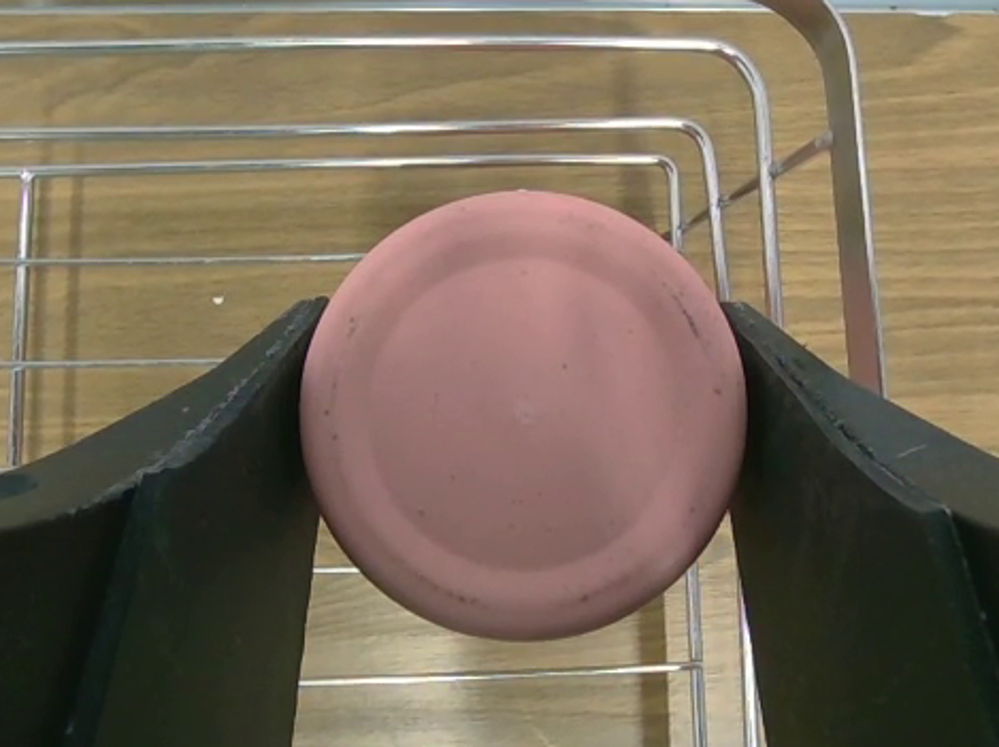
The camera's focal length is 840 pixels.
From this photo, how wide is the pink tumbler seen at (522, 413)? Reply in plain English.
The pink tumbler seen at (522, 413) has a width of 60mm.
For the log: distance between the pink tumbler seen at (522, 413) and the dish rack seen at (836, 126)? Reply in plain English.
The distance from the pink tumbler seen at (522, 413) to the dish rack seen at (836, 126) is 105mm.
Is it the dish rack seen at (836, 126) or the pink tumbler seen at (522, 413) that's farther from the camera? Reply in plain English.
Between the dish rack seen at (836, 126) and the pink tumbler seen at (522, 413), the object deeper in the scene is the dish rack.
